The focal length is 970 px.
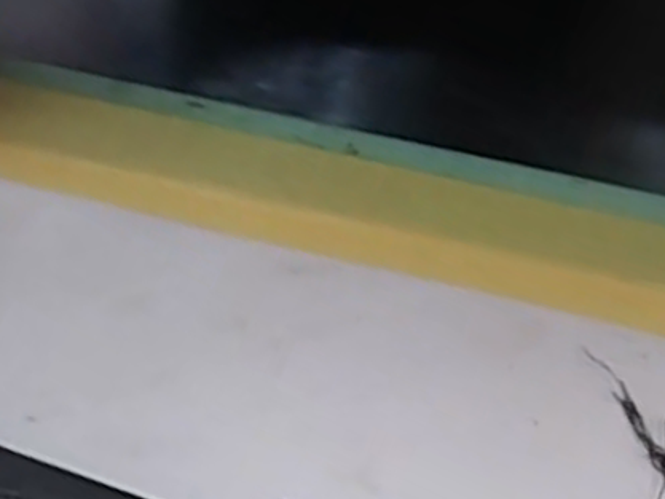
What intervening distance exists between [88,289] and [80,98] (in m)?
0.078

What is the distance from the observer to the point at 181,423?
0.284m

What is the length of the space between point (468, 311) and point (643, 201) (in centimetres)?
7.4

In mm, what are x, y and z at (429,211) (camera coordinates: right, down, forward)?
(33, -13, 321)

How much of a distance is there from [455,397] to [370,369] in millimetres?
27

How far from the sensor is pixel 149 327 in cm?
29.9

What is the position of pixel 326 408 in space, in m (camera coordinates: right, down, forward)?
(-0.002, 0.047, 0.285)

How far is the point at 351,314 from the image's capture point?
30.0cm

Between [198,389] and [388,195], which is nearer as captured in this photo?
[198,389]

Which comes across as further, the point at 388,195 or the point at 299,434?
the point at 388,195

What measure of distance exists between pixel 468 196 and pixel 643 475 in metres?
0.106

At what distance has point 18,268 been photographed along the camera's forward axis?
314 mm

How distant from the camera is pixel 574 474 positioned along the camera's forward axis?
270mm

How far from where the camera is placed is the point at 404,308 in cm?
30.1

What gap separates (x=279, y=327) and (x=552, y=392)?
8.4 cm

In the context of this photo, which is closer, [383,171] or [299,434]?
[299,434]

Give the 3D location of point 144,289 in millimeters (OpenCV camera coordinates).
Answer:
(-59, 12, 307)

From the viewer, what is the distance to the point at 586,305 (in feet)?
0.980

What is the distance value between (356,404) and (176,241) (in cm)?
8.1

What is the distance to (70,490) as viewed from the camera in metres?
0.260

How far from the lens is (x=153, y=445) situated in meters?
0.279
